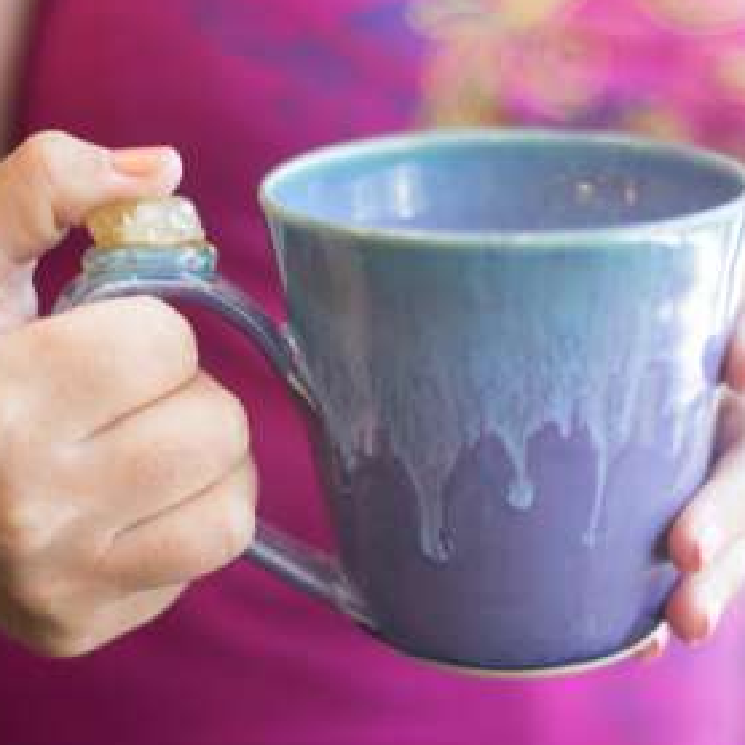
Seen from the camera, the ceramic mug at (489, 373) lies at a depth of 40.2 cm.
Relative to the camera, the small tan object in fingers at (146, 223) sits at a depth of 40.0 cm.
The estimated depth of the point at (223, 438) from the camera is 41.9 cm.
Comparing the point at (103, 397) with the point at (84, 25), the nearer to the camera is the point at (103, 397).
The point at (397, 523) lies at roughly 42.5 cm from the camera.
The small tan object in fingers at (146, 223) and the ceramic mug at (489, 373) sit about 6.9 cm from each other.
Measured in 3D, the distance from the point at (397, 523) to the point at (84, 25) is 18.7 cm.
